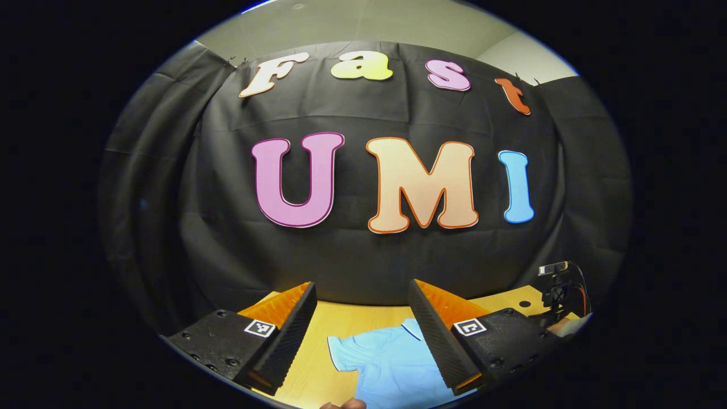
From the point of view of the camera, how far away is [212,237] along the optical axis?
0.51 meters

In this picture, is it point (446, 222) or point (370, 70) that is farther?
point (370, 70)

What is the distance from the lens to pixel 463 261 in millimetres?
476

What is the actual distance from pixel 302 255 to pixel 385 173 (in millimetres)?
372

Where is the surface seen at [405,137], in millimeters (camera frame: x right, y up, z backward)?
(130, 242, -508)

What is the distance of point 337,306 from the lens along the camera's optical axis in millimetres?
514

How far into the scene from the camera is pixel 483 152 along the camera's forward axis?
1.581 ft

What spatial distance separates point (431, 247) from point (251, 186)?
60.7 cm

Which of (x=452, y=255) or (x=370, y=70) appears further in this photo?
(x=370, y=70)

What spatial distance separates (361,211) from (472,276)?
435 millimetres

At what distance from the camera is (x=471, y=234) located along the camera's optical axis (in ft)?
1.55

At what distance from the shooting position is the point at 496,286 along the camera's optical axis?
465 mm

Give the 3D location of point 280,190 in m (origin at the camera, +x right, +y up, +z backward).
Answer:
(-0.251, 0.056, -0.511)

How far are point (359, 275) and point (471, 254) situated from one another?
1.154 feet

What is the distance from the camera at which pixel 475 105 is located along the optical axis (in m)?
0.50

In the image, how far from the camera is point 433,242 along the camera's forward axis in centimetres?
48.6

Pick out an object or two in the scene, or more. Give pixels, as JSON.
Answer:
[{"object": "shirt", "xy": [385, 364]}]
